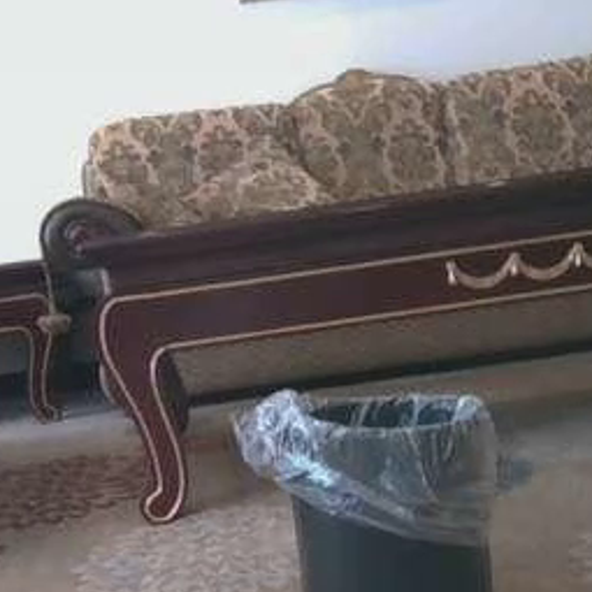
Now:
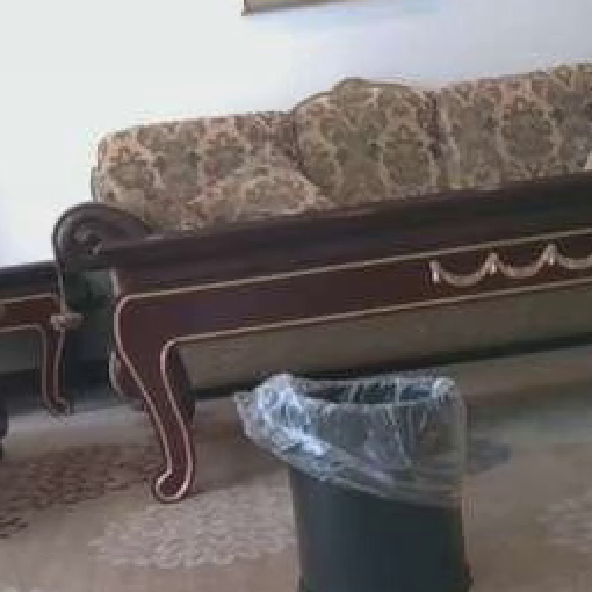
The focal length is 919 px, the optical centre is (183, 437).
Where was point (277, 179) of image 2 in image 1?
[277, 175]
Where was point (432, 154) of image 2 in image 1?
[439, 149]
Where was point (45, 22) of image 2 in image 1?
[34, 9]
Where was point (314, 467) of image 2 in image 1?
[322, 500]
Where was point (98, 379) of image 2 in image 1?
[90, 383]
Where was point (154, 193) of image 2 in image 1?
[147, 189]
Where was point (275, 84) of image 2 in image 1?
[274, 76]
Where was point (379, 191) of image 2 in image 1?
[383, 187]
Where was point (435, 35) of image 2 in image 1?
[441, 25]
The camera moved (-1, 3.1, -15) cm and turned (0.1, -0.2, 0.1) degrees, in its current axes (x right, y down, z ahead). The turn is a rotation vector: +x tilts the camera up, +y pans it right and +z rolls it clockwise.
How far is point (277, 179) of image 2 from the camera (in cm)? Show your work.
Match in image 1: (277, 175)
Lens distortion: small
Without the rotation = (277, 175) rotated by (-0.1, 0.2, -0.1) degrees = (280, 176)
Shift in x = 280 - 277 = 3 px, too small to triangulate
Depth ≈ 325.7 cm
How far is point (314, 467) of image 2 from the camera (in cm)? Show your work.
Match in image 1: (322, 500)
Lens distortion: small
Without the rotation = (322, 500) rotated by (-0.1, 0.2, -0.1) degrees = (325, 501)
Shift in y = 501 - 467 = 34 px
Pixels from centre = 501 - 437 = 64 px
Depth = (focal length × move down - pixels from centre × move ahead) / shift = (919 × 3.1 - 64 × (-15)) / 34 = (2848.9 - (-960)) / 34 = 3808.9 / 34 = 112.0 cm
